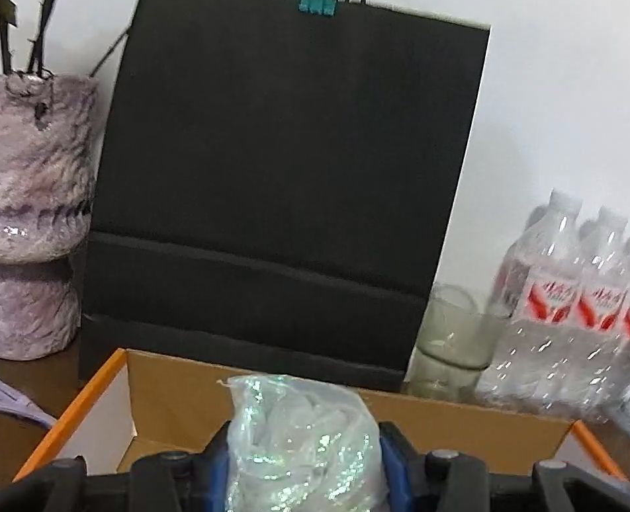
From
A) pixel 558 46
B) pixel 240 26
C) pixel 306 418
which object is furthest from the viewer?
pixel 558 46

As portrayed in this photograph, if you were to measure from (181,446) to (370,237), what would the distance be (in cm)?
20.1

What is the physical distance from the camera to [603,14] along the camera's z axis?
0.414 meters

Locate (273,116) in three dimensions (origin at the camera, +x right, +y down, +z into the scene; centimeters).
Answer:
(-2.9, -9.8, 33.8)

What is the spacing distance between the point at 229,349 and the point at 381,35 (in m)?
0.259

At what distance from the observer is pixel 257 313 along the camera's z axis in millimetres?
366

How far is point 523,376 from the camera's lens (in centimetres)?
46.4

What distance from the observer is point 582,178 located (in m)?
0.461

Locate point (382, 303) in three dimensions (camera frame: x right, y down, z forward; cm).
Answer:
(5.0, 3.5, 35.9)

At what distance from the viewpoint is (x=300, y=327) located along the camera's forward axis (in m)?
0.368

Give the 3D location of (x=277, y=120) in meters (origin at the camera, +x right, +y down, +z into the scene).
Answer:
(-0.026, -0.095, 0.338)

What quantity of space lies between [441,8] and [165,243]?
1.073 ft

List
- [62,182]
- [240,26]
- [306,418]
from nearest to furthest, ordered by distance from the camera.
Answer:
[306,418]
[240,26]
[62,182]

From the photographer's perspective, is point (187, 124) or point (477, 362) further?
point (477, 362)

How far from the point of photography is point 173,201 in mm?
343

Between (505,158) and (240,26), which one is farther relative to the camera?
(505,158)

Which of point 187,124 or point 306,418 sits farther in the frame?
point 187,124

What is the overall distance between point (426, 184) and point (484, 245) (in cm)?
17.4

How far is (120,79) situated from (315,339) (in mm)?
241

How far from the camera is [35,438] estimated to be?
0.947ft

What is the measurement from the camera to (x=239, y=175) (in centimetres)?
34.4

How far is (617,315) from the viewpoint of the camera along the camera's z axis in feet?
1.454

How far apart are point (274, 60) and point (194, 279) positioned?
6.67 inches
